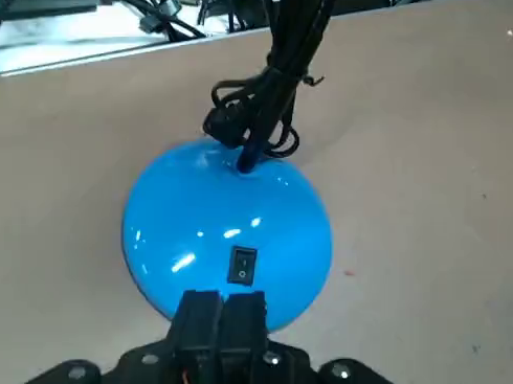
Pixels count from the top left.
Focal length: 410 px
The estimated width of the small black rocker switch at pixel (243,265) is 0.014 m.
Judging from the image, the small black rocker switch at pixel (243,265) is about 0.021 m long.
